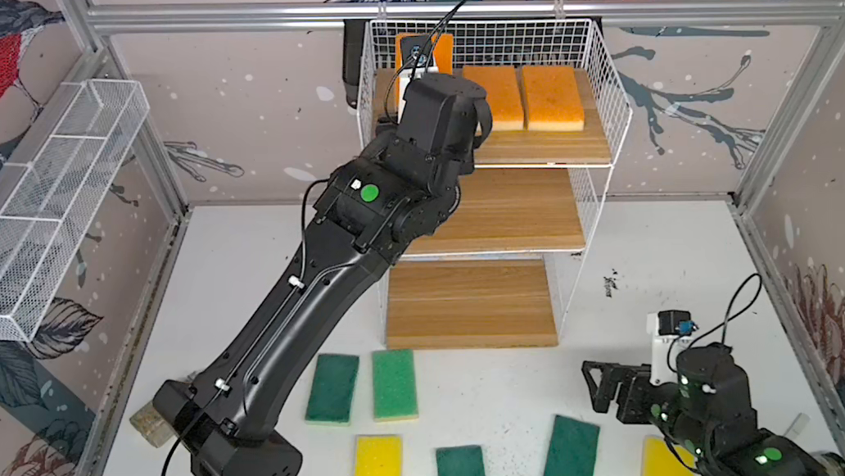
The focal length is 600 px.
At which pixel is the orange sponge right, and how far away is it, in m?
(553, 101), 0.745 m
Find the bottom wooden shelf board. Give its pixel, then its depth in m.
(431, 305), 1.059 m
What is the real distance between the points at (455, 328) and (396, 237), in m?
0.56
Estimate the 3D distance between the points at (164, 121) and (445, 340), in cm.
66.4
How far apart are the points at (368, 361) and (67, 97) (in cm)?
60.8
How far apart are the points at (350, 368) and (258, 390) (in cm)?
52.0
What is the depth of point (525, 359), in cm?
100.0
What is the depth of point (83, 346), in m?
0.96
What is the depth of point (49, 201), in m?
0.81
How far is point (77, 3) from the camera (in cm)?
91.2
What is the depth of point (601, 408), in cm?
74.7
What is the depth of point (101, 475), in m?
0.88
